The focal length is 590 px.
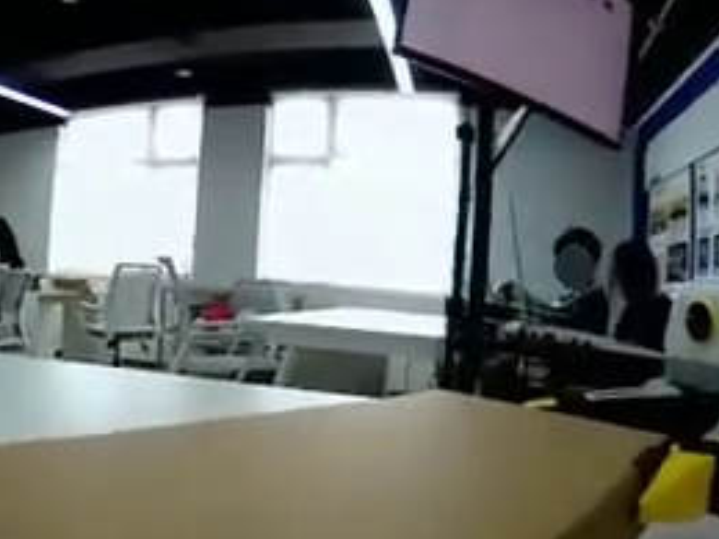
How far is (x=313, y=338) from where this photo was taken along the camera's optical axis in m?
2.329

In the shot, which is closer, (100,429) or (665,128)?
(100,429)

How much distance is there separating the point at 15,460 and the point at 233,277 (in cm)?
488.1

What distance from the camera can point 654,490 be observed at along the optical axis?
0.206 m

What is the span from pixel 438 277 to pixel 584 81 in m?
3.750

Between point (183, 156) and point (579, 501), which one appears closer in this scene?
point (579, 501)

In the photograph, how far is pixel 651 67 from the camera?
3.901 metres

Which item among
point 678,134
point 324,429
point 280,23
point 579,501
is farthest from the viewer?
point 280,23

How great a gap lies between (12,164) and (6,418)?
5.869m

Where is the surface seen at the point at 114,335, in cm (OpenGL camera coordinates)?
(-170.8, -44.0, -381.6)

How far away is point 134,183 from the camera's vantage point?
518.9 centimetres

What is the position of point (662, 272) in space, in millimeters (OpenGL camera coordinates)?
(2211, 72, -3838)

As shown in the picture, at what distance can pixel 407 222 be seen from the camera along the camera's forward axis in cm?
486.3

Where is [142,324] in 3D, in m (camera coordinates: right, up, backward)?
(-1.526, -0.371, -3.906)

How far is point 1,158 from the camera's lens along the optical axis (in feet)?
17.297

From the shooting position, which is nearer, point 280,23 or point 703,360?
point 703,360

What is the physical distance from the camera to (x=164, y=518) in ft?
0.398

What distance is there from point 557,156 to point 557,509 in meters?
4.988

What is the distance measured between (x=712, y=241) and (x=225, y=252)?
149.08 inches

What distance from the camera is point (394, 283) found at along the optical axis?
4.830 meters

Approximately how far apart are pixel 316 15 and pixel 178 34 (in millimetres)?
1104

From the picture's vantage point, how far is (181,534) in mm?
114

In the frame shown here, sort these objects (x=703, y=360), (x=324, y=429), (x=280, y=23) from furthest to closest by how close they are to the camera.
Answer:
1. (x=280, y=23)
2. (x=703, y=360)
3. (x=324, y=429)
